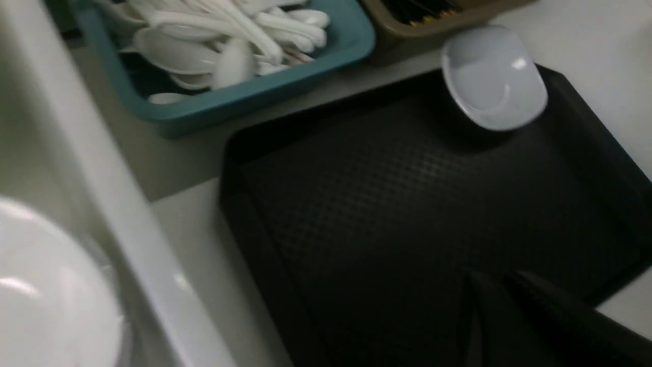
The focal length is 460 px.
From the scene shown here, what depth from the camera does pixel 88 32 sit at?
0.344 meters

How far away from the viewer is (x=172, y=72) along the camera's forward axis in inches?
16.55

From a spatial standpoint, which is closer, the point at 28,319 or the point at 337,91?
the point at 28,319

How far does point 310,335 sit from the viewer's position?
34.9 centimetres

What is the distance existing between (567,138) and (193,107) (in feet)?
1.395

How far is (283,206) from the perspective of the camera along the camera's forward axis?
420mm

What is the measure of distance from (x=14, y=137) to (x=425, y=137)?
0.379m

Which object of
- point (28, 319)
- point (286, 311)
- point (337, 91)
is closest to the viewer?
point (28, 319)

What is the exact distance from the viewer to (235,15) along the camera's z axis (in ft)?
1.362

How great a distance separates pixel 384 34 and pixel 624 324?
0.368 meters

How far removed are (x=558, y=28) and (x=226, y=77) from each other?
0.480 meters

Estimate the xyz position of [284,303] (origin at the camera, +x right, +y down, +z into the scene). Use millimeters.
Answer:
(-33, 89, 356)

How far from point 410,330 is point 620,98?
44.5 centimetres

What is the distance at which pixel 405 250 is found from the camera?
43.0cm

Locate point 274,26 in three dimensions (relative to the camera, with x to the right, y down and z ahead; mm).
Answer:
(-48, -148, 419)

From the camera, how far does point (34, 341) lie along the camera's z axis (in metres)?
0.206

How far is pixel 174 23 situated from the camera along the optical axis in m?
0.402

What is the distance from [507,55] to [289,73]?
298 mm

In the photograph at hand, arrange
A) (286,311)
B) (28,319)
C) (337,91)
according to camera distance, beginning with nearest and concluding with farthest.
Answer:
(28,319) → (286,311) → (337,91)

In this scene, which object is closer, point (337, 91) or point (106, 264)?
point (106, 264)

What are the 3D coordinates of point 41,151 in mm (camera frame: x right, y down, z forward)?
(-234, -31, 377)

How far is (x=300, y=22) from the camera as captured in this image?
421mm
